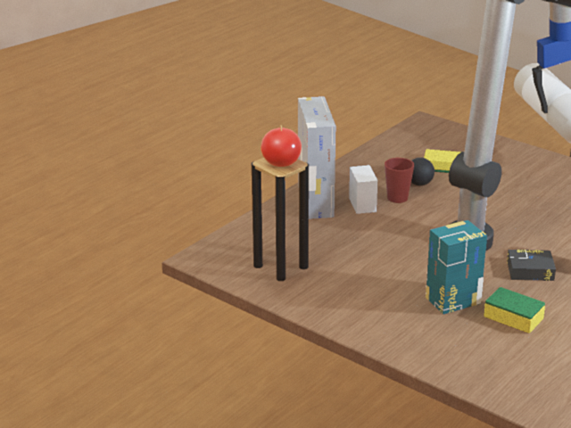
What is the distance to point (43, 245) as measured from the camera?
4.101m

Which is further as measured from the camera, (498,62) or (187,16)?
(187,16)

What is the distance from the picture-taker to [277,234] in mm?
2288

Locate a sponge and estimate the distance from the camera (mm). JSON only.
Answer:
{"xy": [514, 309], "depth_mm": 2180}

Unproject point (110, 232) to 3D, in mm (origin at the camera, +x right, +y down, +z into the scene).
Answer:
(-635, 66, 4181)

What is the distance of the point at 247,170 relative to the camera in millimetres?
4599

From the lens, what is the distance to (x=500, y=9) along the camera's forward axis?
2.216m

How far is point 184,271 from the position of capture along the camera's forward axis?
2.376 m

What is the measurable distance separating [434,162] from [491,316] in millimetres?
621

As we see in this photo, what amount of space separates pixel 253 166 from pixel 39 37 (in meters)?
3.902

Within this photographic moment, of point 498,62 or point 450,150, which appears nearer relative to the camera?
point 498,62

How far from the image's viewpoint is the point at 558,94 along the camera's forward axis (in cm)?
259.2

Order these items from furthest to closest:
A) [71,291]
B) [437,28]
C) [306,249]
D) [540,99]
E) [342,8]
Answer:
[342,8], [437,28], [71,291], [540,99], [306,249]

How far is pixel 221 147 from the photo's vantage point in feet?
15.694

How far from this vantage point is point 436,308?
7.386ft

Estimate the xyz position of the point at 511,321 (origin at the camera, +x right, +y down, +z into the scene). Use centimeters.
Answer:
(42.9, 20.4, 218.9)

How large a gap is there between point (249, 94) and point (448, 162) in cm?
262.1

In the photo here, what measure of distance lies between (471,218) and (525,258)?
140mm
